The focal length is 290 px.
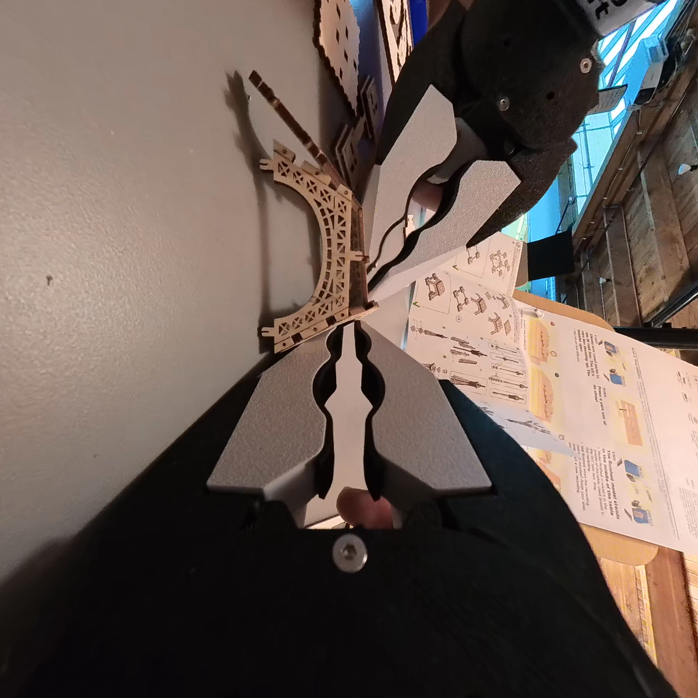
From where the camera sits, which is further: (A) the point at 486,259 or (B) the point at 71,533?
(A) the point at 486,259

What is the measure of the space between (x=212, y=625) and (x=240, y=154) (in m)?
0.11

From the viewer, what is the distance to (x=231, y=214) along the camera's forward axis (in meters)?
0.09

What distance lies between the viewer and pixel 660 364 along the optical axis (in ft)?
1.50

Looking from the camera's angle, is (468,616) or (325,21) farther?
(325,21)

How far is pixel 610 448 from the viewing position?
37.3 centimetres

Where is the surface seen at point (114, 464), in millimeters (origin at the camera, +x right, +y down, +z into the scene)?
(-50, 25, 62)

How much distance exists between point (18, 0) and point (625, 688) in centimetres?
13.1

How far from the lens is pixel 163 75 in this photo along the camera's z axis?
67mm

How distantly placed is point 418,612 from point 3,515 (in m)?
0.07

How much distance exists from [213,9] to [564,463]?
0.47 meters

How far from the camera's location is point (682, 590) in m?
3.48

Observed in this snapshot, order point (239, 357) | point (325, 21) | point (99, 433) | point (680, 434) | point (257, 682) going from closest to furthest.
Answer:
1. point (257, 682)
2. point (99, 433)
3. point (239, 357)
4. point (325, 21)
5. point (680, 434)

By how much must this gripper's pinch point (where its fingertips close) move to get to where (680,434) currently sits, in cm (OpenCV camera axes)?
(46.3, 13.4, 25.7)

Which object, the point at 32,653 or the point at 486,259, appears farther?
the point at 486,259

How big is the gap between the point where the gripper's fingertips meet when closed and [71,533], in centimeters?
12.1

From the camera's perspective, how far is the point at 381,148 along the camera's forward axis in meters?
0.13

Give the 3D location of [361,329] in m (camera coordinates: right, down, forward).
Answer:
(0.005, -0.008, 0.121)

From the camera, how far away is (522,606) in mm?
44

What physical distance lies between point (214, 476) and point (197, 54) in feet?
0.34

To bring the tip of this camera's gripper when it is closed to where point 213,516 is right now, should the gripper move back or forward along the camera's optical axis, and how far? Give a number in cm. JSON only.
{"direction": "back", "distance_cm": 9.4}

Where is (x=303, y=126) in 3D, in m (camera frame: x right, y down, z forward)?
(-0.019, -0.093, 0.122)

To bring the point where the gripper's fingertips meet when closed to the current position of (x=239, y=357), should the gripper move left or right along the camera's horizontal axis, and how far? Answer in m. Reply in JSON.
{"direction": "left", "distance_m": 0.036}

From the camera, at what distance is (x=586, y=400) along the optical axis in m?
0.40

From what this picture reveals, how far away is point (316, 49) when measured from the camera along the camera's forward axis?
5.06 inches

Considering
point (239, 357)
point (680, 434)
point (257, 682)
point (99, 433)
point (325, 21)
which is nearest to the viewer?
point (257, 682)

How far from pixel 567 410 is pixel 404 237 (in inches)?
12.29
